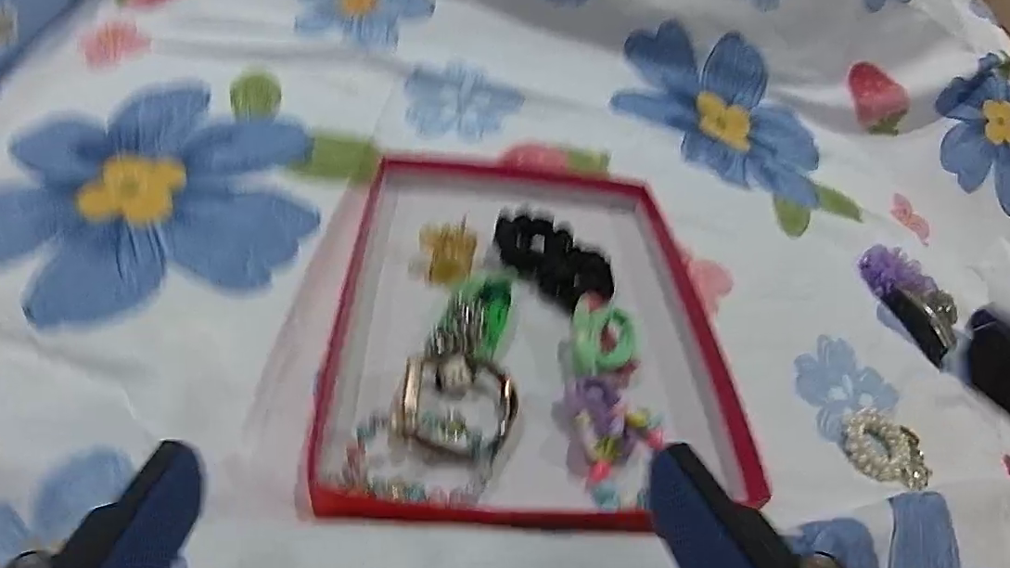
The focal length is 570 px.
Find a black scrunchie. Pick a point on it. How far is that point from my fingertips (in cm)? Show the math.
Where the fingertips would meet: pixel (423, 438), depth ≈ 13.1 cm
Black scrunchie: pixel (542, 250), depth ≈ 38.5 cm
Forward = object depth - fingertip depth = 38.5 - 13.1 = 25.4 cm
Right of the fingertips ≈ 8.0 cm
Down from the fingertips ≈ -6.1 cm
Distance = √(forward² + right² + down²) = √(25.4² + 8.0² + (-6.1)²) = 27.3 cm
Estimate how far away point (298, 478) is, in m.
0.25
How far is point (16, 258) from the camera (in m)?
0.31
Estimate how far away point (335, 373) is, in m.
0.28
